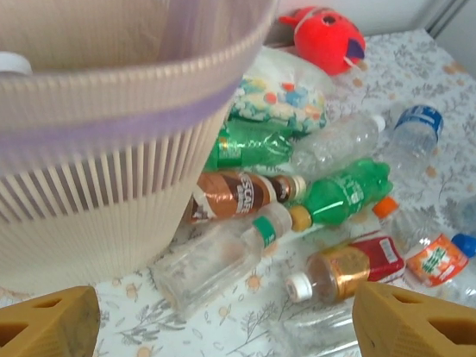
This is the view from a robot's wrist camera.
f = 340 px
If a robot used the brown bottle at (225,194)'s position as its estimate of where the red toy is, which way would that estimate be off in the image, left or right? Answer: left
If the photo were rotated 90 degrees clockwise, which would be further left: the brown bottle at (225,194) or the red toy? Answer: the brown bottle
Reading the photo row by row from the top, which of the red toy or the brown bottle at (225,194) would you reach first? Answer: the red toy
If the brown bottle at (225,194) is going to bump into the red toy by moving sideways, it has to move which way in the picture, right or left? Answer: right
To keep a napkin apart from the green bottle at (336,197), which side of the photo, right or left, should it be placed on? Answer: left
